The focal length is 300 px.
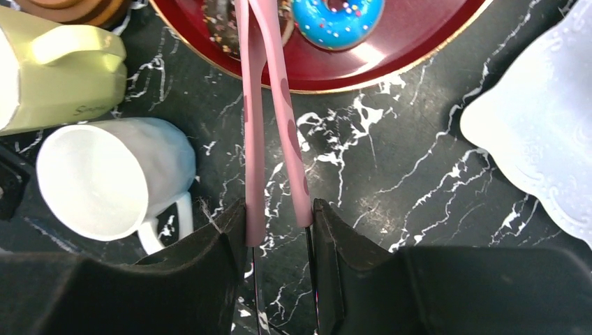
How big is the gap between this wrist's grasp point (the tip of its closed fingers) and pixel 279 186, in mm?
140

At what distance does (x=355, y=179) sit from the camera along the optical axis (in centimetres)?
27.6

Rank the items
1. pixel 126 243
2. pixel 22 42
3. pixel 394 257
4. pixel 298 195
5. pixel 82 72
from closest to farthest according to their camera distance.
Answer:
pixel 394 257, pixel 298 195, pixel 22 42, pixel 82 72, pixel 126 243

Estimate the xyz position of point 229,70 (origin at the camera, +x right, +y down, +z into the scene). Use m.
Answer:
(-0.053, -0.079, 0.240)

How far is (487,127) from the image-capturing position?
23.2 centimetres

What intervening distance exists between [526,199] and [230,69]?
274 millimetres

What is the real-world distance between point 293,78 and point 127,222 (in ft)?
0.57

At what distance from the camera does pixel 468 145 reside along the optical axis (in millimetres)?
254

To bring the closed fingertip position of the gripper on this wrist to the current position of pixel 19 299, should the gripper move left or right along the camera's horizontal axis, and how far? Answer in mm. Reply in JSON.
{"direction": "left", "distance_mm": 20}

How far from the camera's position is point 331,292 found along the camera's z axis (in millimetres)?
89

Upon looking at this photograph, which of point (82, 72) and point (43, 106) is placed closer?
point (43, 106)

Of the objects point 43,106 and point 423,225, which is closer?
point 43,106

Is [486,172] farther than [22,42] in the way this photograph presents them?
Yes

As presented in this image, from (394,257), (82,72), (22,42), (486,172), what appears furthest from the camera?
(486,172)

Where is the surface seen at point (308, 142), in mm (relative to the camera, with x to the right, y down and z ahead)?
(11, -25, 274)

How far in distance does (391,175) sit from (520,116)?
108 millimetres

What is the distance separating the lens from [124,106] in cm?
29.2

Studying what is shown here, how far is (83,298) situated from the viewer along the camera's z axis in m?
0.04

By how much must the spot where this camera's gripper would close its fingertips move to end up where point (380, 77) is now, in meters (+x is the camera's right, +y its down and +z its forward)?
(0.071, -0.088, 0.078)

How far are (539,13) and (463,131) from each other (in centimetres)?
10.2

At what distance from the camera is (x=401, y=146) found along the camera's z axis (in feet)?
0.86

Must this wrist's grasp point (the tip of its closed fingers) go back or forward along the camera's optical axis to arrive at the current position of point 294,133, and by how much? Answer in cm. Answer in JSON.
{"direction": "back", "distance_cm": 2.2}

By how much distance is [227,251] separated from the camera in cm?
9.9

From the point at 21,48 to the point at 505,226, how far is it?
0.38 meters

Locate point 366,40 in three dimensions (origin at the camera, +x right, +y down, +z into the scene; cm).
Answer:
(5.6, -10.4, 24.0)

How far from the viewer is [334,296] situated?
82 millimetres

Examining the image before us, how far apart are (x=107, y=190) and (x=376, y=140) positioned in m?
0.23
